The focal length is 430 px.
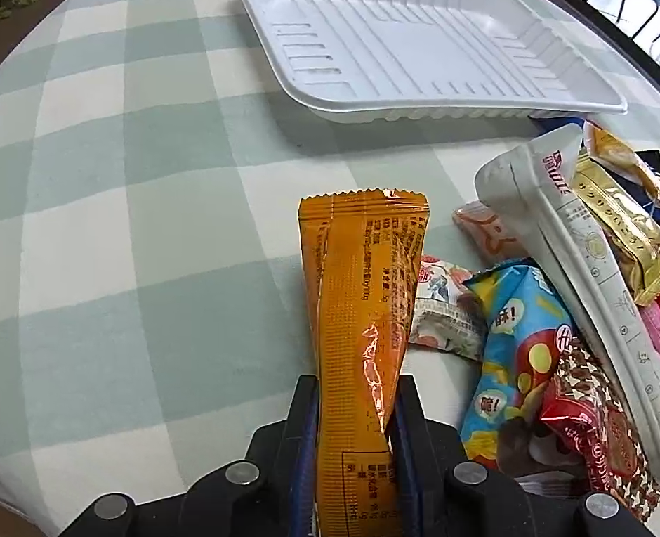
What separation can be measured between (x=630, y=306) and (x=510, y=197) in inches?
2.67

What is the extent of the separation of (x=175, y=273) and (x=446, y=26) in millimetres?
317

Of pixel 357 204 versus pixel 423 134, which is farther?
pixel 423 134

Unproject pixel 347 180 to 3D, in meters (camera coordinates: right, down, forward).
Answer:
(0.008, -0.044, 0.215)

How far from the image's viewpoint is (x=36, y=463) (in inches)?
4.83

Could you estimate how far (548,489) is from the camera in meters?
0.124

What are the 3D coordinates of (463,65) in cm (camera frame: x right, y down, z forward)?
(10.0, -15.6, 29.7)

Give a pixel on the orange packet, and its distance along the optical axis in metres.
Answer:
[361, 322], 0.117 metres

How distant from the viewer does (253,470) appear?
7.5 cm

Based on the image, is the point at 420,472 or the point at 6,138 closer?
the point at 420,472

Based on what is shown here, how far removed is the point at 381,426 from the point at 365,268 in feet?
0.150

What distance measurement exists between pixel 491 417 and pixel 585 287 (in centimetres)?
6.0

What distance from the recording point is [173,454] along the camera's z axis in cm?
13.6

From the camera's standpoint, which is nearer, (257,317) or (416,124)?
(257,317)

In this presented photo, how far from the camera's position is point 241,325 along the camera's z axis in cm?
16.5

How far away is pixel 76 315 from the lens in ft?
0.508

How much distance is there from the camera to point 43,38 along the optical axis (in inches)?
9.82

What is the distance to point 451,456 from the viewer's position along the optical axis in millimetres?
83
